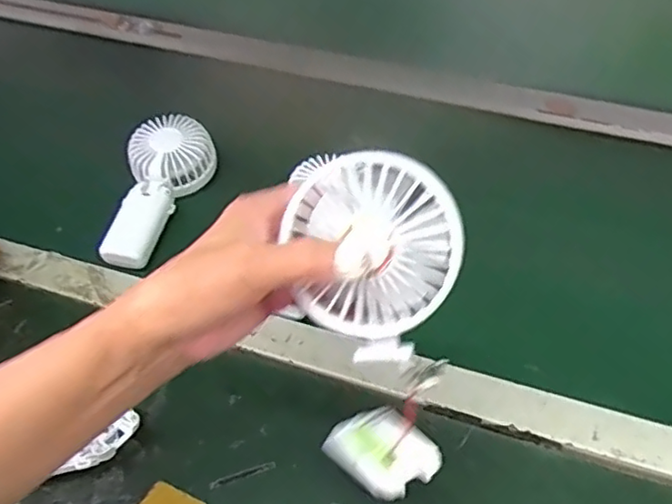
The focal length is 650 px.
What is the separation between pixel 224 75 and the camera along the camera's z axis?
88.3 cm

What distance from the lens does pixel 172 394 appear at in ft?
1.721

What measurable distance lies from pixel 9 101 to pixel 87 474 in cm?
60.3

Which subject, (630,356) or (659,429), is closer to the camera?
(659,429)

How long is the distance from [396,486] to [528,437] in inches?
6.61

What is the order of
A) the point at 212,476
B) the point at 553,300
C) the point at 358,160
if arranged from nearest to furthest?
the point at 358,160 → the point at 212,476 → the point at 553,300

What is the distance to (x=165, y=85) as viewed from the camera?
917 mm

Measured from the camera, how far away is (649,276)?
585mm

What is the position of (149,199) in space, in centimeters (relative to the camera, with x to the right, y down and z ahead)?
(-18.6, -5.2, 64.8)

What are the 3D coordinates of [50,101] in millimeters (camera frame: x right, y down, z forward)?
(-401, -210, 915)

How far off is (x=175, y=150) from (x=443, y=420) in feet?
1.229

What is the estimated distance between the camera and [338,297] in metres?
0.323

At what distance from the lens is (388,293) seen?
0.325 meters

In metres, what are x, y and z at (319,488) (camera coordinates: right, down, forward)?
(-0.012, 0.174, 0.467)

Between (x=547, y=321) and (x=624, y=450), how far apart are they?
0.432ft

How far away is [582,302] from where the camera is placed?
1.896 feet

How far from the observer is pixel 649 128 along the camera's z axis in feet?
2.444

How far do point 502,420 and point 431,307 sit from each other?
0.765 ft

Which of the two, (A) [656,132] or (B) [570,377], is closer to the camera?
(B) [570,377]

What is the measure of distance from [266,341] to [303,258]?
10.40 inches

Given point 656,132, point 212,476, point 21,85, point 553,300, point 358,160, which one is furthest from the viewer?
point 21,85

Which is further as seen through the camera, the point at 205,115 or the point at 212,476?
the point at 205,115

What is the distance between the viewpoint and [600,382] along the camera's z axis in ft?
1.947
